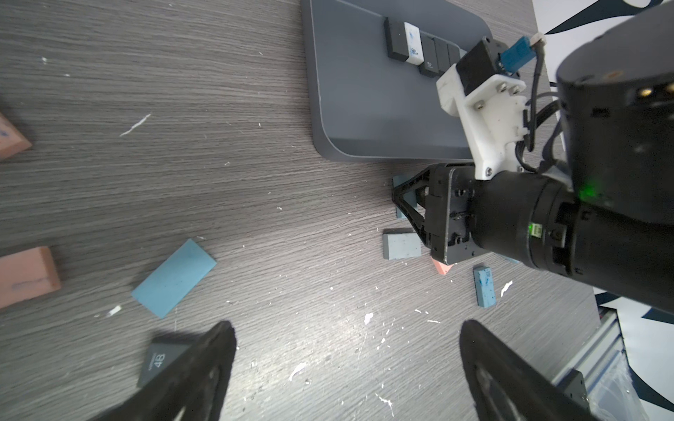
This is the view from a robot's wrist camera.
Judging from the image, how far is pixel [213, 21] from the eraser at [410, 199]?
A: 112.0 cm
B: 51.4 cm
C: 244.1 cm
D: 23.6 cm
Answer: D
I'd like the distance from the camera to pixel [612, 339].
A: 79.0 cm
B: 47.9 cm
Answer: B
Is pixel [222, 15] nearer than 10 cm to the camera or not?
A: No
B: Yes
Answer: A
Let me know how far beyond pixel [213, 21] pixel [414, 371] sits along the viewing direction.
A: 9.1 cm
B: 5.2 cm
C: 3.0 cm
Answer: B
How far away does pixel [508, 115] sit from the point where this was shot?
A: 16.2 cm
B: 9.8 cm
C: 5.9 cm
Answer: A
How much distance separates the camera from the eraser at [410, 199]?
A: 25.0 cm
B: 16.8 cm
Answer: A
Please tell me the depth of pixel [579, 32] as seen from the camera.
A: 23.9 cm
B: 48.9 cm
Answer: B
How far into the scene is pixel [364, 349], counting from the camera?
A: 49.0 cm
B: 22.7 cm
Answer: B
